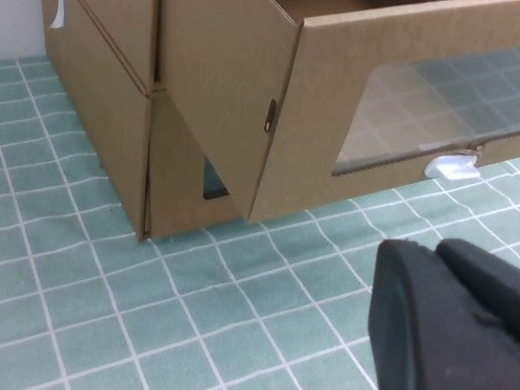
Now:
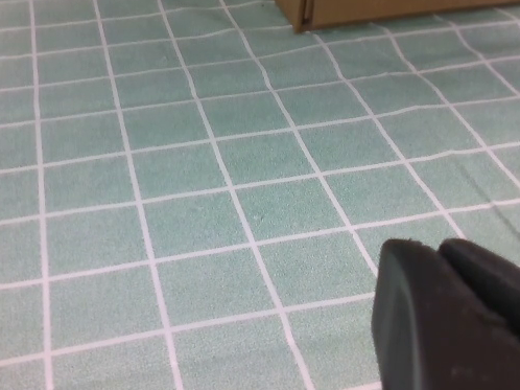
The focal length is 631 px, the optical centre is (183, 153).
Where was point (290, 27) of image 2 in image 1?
[134, 235]
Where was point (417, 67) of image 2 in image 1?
[235, 276]
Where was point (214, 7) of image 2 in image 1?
[68, 214]
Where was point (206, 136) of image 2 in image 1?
[59, 375]
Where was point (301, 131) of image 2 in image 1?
[141, 360]
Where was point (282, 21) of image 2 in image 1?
[128, 227]
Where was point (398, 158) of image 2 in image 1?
[218, 382]
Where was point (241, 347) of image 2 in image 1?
out of view
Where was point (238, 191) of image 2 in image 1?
out of view
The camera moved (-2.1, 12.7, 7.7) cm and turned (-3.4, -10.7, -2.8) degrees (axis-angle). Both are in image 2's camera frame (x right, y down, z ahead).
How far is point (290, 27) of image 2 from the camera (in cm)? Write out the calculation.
Same point in image 1: (134, 235)
Lens distortion: small
Without the rotation = (134, 235) rotated by (3.4, 10.7, 2.8) degrees = (249, 198)
Parallax in y = 198 - 27 = 171 px
Pixels from centre = 198 - 153 = 45 px
Depth = (focal length * move down - pixels from centre * move ahead) / parallax = (631 * 12.7 - 45 * 7.7) / 171 = (8013.7 - 346.5) / 171 = 7667.2 / 171 = 44.8 cm
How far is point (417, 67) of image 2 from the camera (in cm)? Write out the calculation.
Same point in image 1: (235, 276)
Lens distortion: small
Without the rotation = (235, 276) rotated by (3.4, 10.7, 2.8) degrees = (350, 246)
Parallax in y = 246 - 67 = 179 px
Pixels from centre = 246 - 153 = 93 px
Depth = (focal length * move down - pixels from centre * move ahead) / parallax = (631 * 12.7 - 93 * 7.7) / 179 = (8013.7 - 716.1) / 179 = 7297.6 / 179 = 40.8 cm
